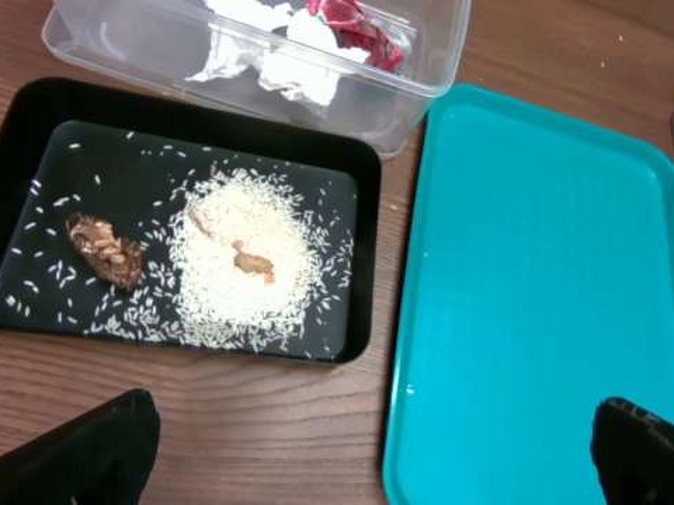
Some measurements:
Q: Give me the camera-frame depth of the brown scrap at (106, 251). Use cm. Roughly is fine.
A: Its depth is about 32 centimetres.
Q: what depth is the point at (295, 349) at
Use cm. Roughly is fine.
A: The depth is 35 centimetres.
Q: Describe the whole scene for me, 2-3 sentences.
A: A black tray with a pile of white rice-like grains and a few brown scraps sits on a brown wood-grain table, next to an empty turquoise tray. A clear plastic container at the top holds crumpled white pieces and a red patterned one. Dark gripper fingers show at the lower left and right edges.
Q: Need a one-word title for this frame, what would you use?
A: Sorting
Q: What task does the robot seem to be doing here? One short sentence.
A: It looks like picking scraps out of the spilled grains and sorting them.
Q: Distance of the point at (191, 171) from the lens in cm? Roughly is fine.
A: Around 38 centimetres.
